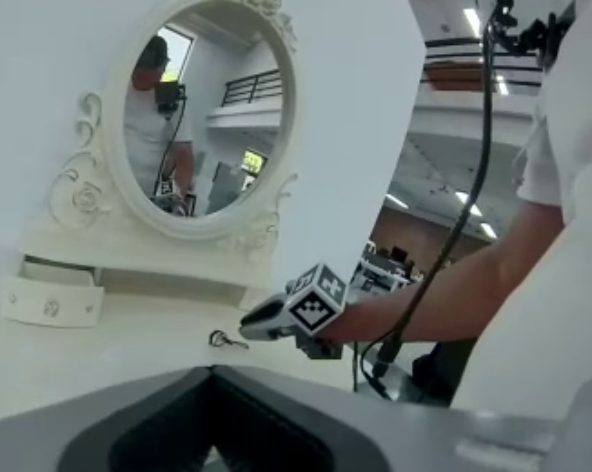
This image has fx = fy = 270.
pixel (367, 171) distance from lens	122.4 centimeters
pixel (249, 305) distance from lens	80.5 centimeters
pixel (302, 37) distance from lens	78.6 centimeters
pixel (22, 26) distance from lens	31.3 centimeters
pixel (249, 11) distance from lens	63.6 centimeters
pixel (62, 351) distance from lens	31.5 centimeters
